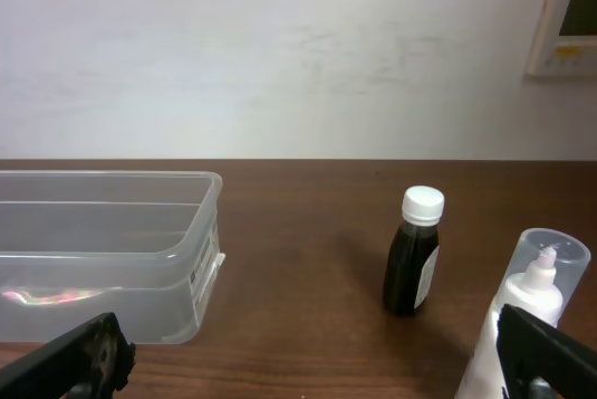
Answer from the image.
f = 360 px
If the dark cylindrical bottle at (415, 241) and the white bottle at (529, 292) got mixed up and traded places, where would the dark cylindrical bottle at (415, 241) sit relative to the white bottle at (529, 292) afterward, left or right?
Right.
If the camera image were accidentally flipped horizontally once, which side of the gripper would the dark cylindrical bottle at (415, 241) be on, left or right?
Left.
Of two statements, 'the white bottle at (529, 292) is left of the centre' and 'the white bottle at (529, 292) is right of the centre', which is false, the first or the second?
The first.
